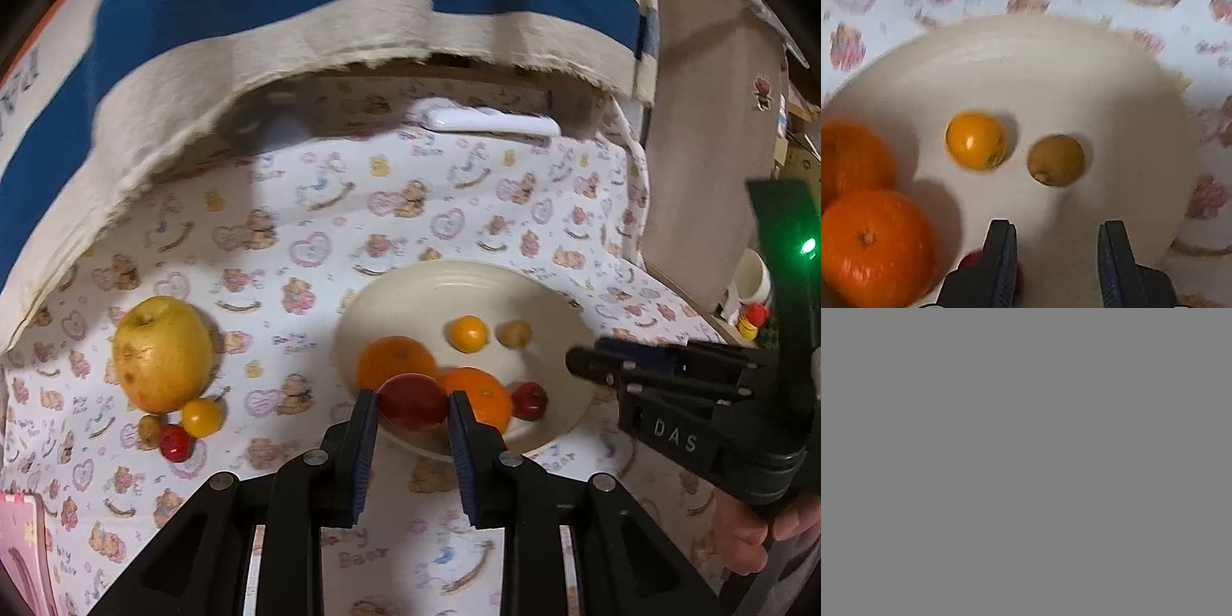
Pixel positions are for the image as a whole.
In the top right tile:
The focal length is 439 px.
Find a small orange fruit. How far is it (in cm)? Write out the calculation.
Position in the image: (975, 139)
Opposite edges: (945, 141), (1007, 141)
Apparent size = 1007 − 945 = 62 px
Actual size ≈ 2.8 cm
Distance from the camera = focal length × actual size / apparent size = 439 × 2.8 / 62 = 19.8 cm
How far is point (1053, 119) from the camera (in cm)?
22.2
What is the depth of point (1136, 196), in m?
0.178
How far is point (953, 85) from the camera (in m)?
0.246
